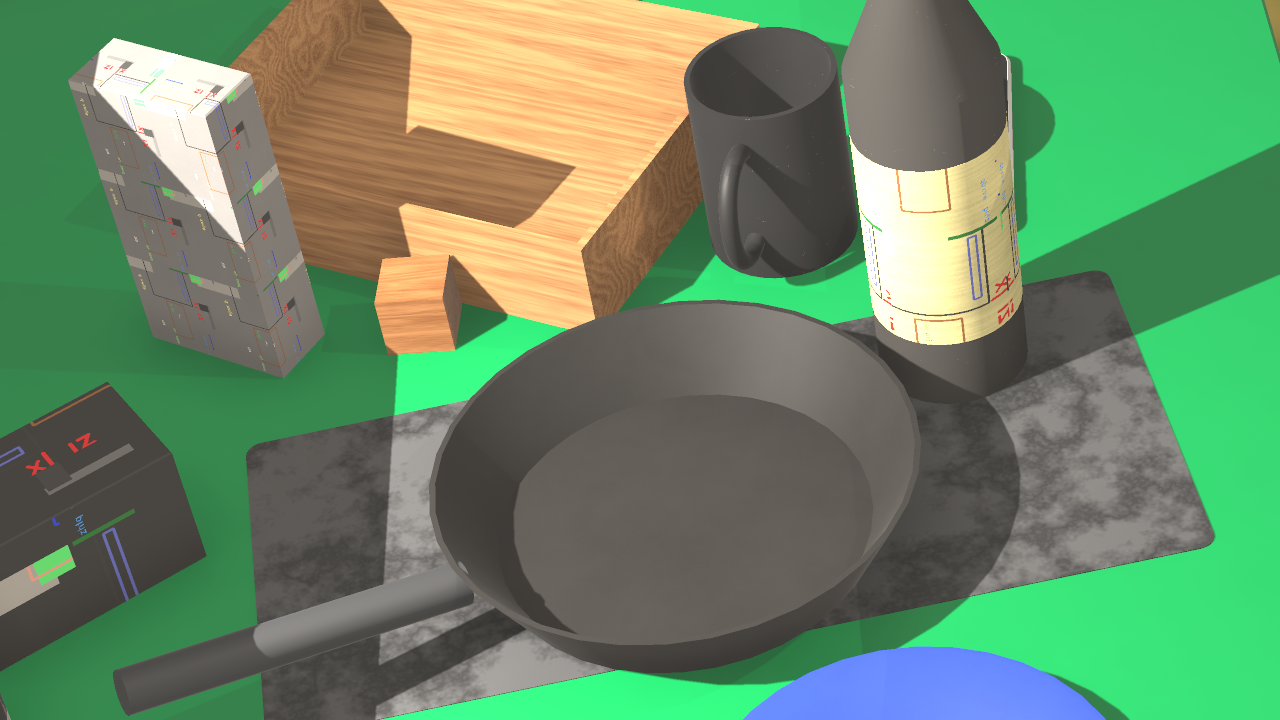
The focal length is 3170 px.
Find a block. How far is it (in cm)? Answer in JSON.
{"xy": [418, 304], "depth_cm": 166.8}
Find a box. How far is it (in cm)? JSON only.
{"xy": [199, 205], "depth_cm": 162.8}
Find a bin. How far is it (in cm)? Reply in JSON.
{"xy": [487, 140], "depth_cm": 181.8}
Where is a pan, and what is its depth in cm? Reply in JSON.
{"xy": [634, 499], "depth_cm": 157.5}
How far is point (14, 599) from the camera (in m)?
1.538
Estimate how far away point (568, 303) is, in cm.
167.3
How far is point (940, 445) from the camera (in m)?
1.577
